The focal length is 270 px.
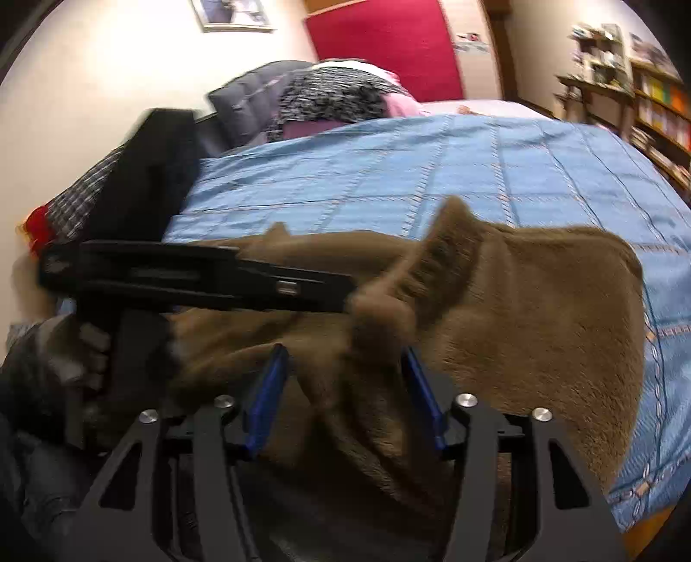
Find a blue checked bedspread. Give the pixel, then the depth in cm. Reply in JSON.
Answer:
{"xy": [432, 173], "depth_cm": 39.8}

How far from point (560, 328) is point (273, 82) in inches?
85.25

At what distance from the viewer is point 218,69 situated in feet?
4.22

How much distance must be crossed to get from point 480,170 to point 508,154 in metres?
0.11

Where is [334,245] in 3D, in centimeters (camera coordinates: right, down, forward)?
(-0.6, -3.1, 22.1)

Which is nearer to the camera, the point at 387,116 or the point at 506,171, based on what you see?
the point at 506,171

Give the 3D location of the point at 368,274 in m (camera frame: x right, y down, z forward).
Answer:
(0.020, -0.007, 0.204)

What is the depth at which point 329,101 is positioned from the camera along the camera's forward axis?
0.97 meters

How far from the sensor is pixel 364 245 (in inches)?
8.36

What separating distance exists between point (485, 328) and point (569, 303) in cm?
7.3

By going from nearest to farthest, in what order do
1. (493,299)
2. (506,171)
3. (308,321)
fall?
(493,299) → (308,321) → (506,171)

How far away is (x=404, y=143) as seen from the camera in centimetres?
54.6

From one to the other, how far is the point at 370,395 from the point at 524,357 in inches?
3.49

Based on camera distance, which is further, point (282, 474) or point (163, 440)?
point (282, 474)

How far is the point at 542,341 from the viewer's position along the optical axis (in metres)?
0.12

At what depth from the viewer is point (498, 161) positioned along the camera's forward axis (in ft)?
1.24

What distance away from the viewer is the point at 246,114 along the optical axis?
1.31 m

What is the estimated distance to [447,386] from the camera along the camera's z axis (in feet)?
0.27
